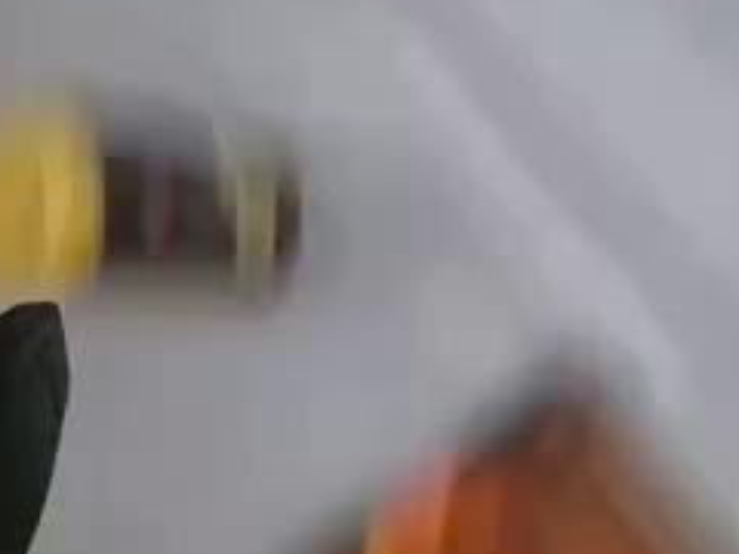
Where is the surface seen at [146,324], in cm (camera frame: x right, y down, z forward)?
(-8.0, 1.7, 36.0)

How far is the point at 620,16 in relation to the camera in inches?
10.99

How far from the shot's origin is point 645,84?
27.6 cm

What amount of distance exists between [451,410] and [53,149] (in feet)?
0.46

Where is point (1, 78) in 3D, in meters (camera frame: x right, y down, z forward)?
(-0.151, -0.081, 0.399)

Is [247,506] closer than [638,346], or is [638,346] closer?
[638,346]

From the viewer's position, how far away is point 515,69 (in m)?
0.29

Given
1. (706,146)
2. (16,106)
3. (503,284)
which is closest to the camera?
(706,146)

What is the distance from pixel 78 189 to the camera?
23.7 cm

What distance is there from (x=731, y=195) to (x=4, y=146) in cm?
18.6

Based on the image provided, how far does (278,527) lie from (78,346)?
0.347 ft

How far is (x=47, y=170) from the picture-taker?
0.23 meters

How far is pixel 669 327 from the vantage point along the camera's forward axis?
274 mm

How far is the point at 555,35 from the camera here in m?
0.29

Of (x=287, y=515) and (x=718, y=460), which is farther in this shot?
(x=287, y=515)

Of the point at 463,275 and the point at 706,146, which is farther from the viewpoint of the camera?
the point at 463,275

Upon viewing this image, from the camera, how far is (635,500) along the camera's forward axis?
26.3cm

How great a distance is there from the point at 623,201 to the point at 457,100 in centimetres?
5.9

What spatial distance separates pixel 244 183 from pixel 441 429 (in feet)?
0.31

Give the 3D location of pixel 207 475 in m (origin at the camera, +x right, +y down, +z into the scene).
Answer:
(-0.055, 0.066, 0.346)

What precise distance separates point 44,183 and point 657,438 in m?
0.17

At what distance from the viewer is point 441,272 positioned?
1.001 ft

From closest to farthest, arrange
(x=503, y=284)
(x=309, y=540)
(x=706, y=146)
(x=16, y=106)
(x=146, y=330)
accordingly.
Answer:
1. (x=706, y=146)
2. (x=503, y=284)
3. (x=309, y=540)
4. (x=146, y=330)
5. (x=16, y=106)
